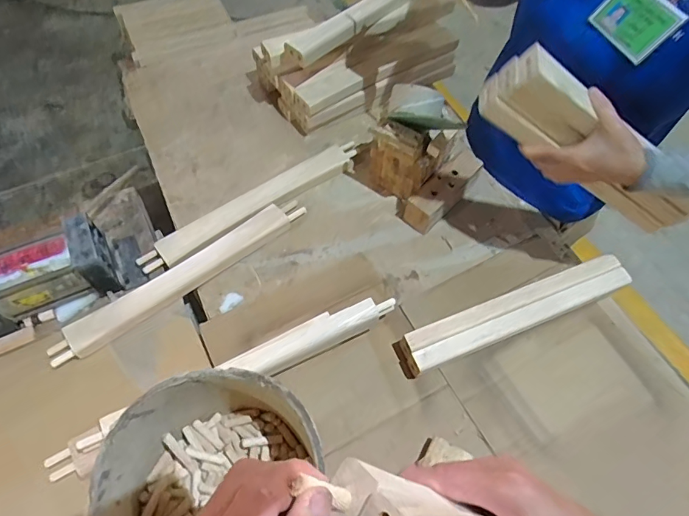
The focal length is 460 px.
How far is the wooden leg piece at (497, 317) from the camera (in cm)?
68.9
